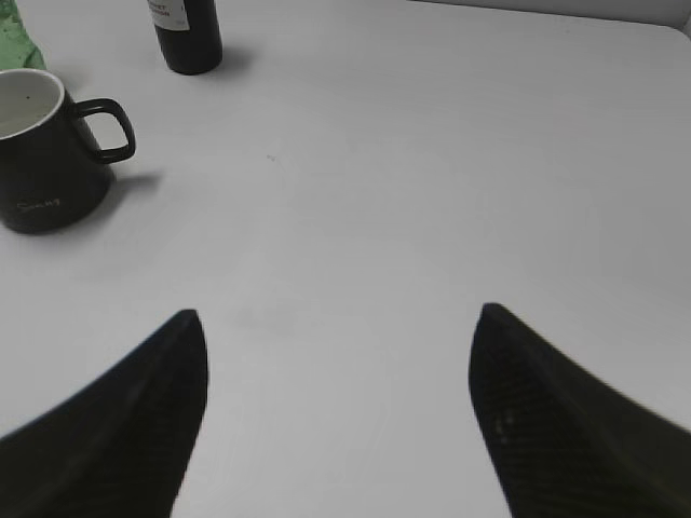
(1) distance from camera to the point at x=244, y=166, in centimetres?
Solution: 44.3 centimetres.
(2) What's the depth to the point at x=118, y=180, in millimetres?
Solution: 430 millimetres.
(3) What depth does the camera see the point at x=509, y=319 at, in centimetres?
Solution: 11.0 centimetres.
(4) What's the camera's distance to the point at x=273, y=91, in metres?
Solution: 0.508 metres.
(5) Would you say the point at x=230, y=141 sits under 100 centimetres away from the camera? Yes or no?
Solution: Yes.
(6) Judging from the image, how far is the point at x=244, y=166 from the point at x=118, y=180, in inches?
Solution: 4.0 inches.
